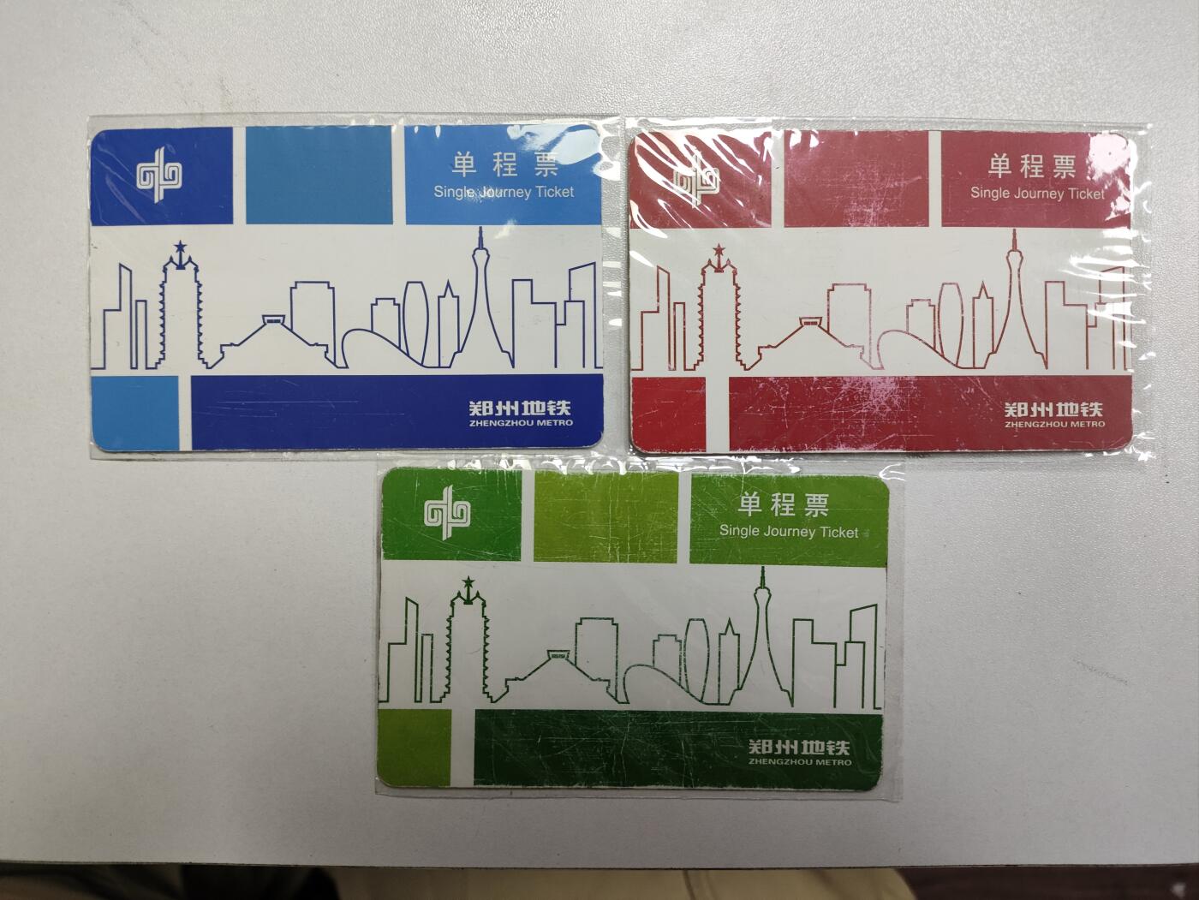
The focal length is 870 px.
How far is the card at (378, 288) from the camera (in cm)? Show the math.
Endpoints: (87, 291), (601, 284)
Physical size ≈ 8.7 cm
Size in the image = √((601 - 87)² + (291 - 284)²) = 514 px
Depth = focal length × physical size / size in the image = 870 × 8.7 / 514 = 14.7 cm
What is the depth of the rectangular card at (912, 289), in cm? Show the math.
Endpoints: (628, 289), (1129, 289)
Physical size ≈ 8.5 cm
Size in the image = 1129 - 628 = 501 px
Depth = focal length × physical size / size in the image = 870 × 8.5 / 501 = 14.8 cm
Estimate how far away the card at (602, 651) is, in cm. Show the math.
Endpoints: (376, 629), (885, 632)
Physical size ≈ 8.7 cm
Size in the image = √((885 - 376)² + (632 - 629)²) = 509 px
Depth = focal length × physical size / size in the image = 870 × 8.7 / 509 = 14.9 cm
